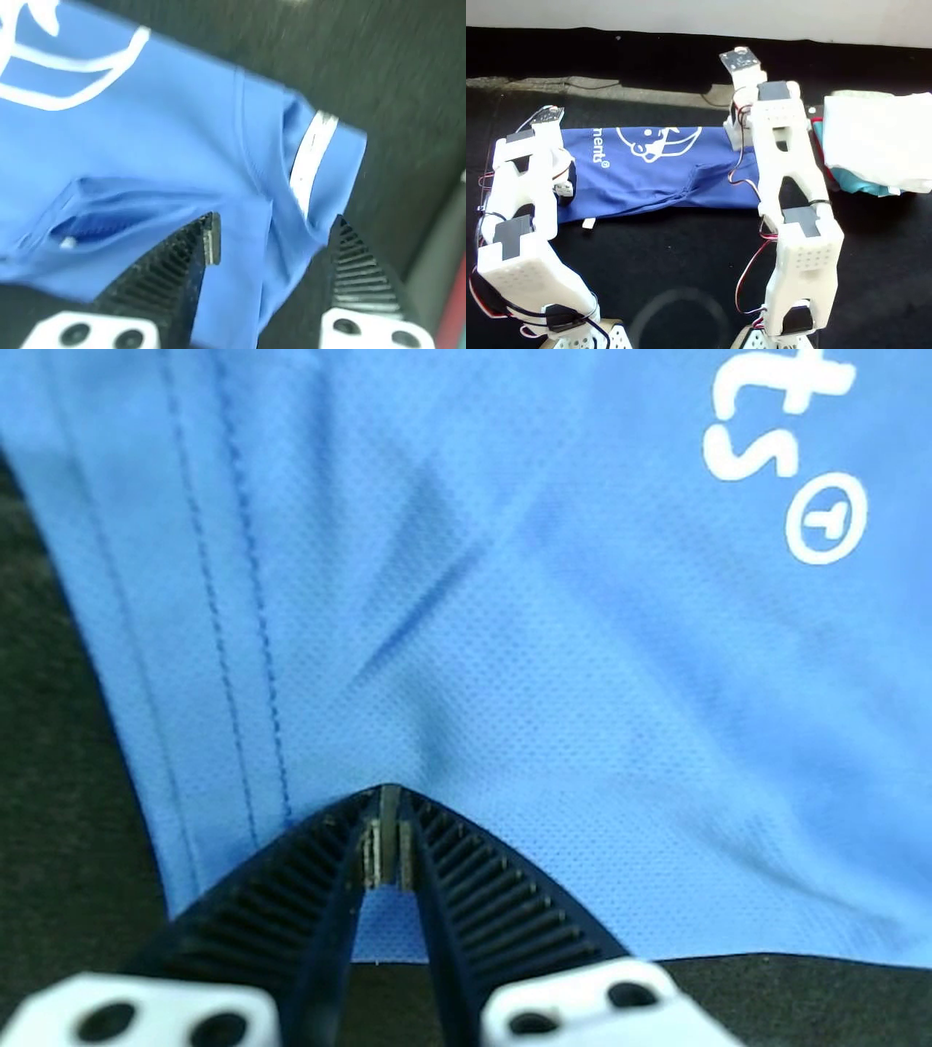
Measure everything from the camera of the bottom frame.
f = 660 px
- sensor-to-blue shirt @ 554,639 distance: 12.3 centimetres.
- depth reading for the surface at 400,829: 11.4 centimetres.
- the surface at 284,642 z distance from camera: 11.4 centimetres.
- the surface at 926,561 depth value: 13.9 centimetres.
